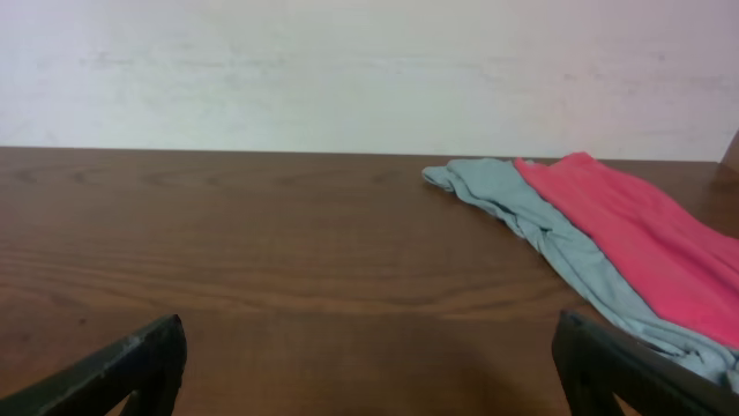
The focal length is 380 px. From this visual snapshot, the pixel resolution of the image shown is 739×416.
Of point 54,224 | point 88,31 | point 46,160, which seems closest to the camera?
point 54,224

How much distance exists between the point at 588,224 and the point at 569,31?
0.290 metres

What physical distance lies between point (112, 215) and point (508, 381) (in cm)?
46.4

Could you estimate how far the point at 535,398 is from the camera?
256 mm

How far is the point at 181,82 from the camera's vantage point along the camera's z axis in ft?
1.874

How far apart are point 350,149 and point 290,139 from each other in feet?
0.327

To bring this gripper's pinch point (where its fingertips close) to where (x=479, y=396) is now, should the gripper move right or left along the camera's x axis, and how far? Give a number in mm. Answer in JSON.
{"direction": "right", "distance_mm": 78}

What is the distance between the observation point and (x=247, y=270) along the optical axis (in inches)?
14.40

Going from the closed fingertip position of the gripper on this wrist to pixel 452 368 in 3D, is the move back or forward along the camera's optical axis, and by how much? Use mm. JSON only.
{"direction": "forward", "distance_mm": 181}

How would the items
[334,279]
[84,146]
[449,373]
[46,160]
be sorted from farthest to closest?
[84,146], [46,160], [334,279], [449,373]

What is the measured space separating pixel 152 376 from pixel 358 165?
0.507 metres

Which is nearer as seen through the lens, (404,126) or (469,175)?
(469,175)

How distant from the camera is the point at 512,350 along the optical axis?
0.289m

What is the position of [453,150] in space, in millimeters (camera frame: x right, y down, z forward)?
(143, -91, 617)

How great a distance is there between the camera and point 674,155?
0.608 metres

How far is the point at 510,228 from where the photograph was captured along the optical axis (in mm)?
431

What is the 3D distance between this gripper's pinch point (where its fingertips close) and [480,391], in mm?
207

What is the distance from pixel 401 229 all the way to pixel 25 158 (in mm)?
611

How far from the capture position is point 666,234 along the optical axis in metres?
0.392

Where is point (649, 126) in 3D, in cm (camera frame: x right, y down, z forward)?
(44.8, -12.6, 58.6)

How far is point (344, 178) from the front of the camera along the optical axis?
0.540m

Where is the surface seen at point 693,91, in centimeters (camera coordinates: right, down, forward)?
(49.2, -17.2, 55.8)

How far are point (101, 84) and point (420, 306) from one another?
0.590 meters

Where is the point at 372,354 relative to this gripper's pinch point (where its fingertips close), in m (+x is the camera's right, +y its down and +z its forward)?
(0.005, 0.078, 0.191)

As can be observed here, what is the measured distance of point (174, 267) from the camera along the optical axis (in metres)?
0.370

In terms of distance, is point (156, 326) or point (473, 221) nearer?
point (156, 326)

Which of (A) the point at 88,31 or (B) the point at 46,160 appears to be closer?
(A) the point at 88,31
